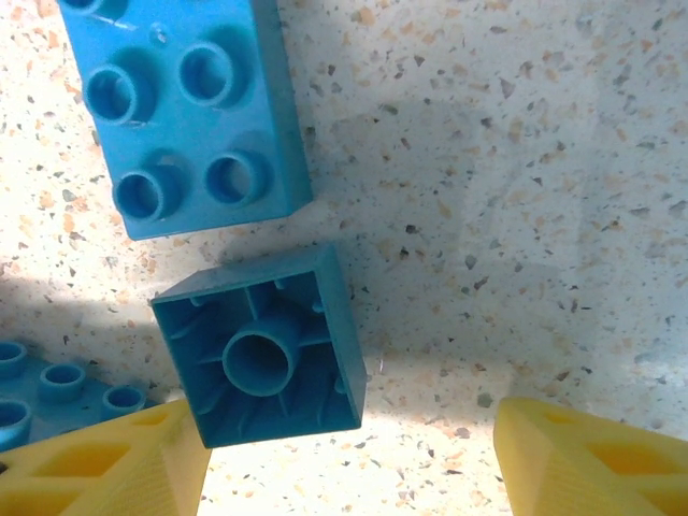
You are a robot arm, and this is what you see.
> For the spot at x=192, y=132 and the spot at x=315, y=197, which is farther from the camera?
Given the spot at x=192, y=132 and the spot at x=315, y=197, the farther one from the lens is the spot at x=315, y=197.
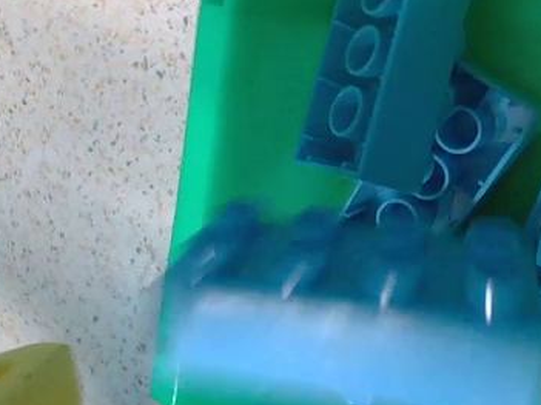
> For the spot at x=390, y=208 and the spot at x=398, y=358, which is farther from the camera?
Given the spot at x=390, y=208 and the spot at x=398, y=358, the farther one from the lens is the spot at x=390, y=208.
